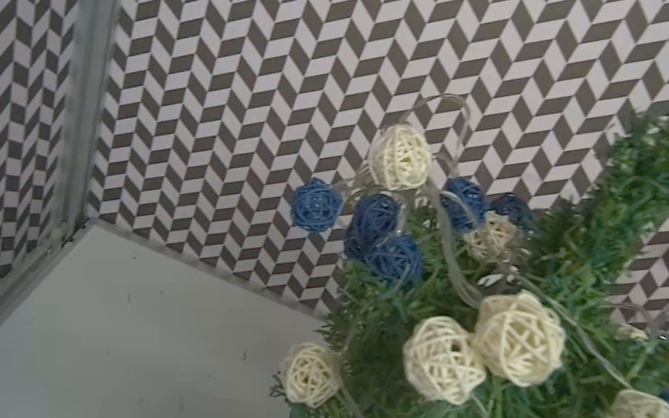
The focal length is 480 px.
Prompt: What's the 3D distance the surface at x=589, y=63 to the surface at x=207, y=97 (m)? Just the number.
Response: 0.408

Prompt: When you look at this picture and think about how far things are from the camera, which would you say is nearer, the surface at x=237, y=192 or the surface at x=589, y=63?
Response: surface at x=589, y=63

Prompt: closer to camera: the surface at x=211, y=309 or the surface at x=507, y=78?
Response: surface at x=507, y=78

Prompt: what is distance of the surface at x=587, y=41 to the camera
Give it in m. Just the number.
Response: 0.520

